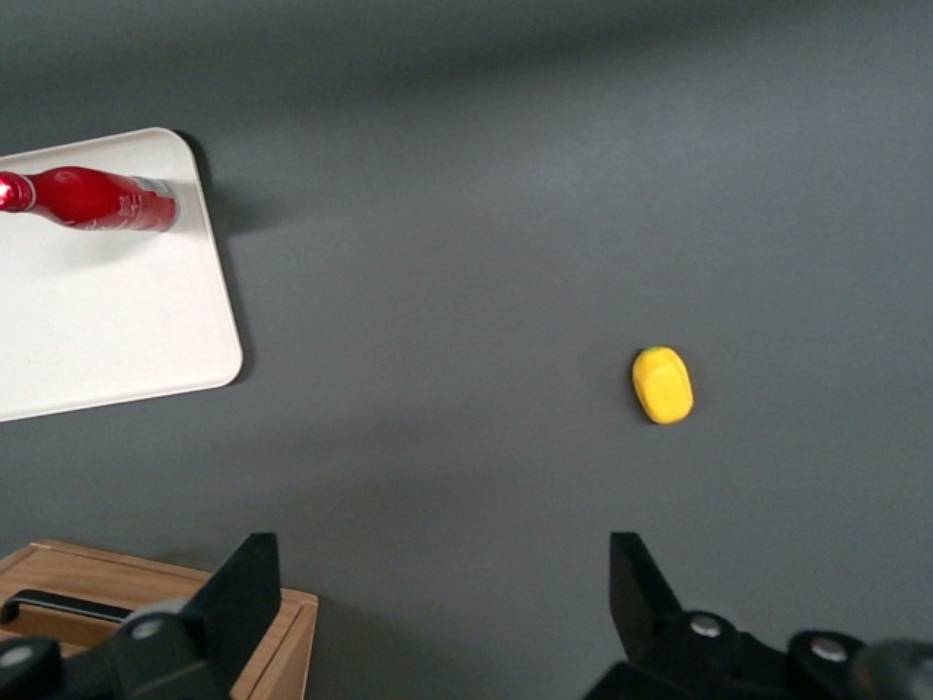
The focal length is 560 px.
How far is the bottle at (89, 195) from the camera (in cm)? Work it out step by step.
Physical span ~ 4.9 cm
Edges: (89, 229), (90, 168)
Span in pixels = sqrt((90 - 89)**2 + (229 - 168)**2) = 61 px
Depth = focal length * physical span / span in pixels = 560 * 4.9 / 61 = 45.0 cm
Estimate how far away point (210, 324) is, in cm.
59.0
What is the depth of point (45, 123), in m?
0.556
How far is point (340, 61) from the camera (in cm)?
54.0
